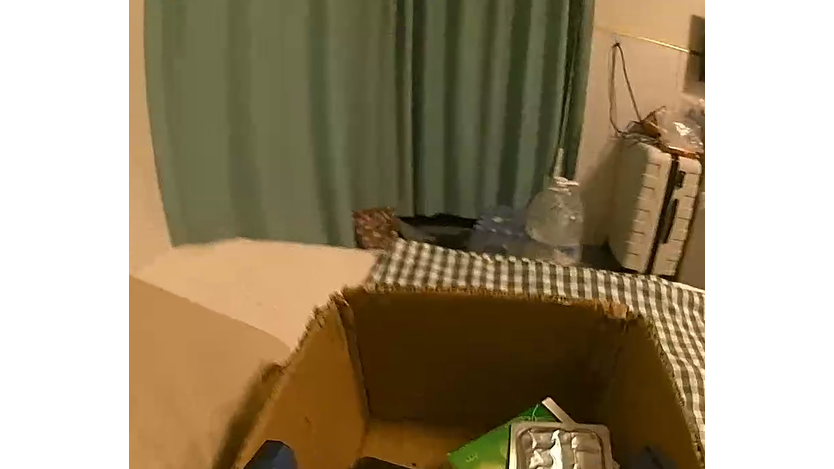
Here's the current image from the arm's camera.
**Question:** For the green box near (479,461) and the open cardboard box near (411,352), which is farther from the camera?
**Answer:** open cardboard box

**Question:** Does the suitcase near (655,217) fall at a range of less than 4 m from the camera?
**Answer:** Yes

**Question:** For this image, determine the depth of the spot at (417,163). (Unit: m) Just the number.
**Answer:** 2.10

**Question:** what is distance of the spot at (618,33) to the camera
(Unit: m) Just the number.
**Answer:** 1.63

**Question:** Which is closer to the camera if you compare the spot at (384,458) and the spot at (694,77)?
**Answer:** spot at (384,458)

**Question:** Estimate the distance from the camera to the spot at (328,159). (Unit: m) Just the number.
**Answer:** 1.26

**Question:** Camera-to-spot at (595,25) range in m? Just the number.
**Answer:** 1.65

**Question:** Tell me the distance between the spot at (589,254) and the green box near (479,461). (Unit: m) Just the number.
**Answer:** 1.84

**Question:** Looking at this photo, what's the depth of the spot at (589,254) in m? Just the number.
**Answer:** 1.88

